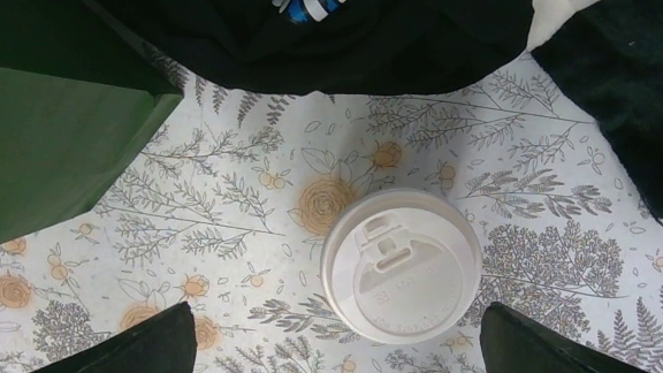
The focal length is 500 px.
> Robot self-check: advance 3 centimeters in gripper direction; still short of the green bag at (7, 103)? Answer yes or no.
Yes.
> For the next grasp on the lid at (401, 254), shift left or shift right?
Right.
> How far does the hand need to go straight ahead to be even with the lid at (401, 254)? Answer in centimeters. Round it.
9 centimeters.
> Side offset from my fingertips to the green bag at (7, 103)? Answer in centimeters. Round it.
12 centimeters to the left.
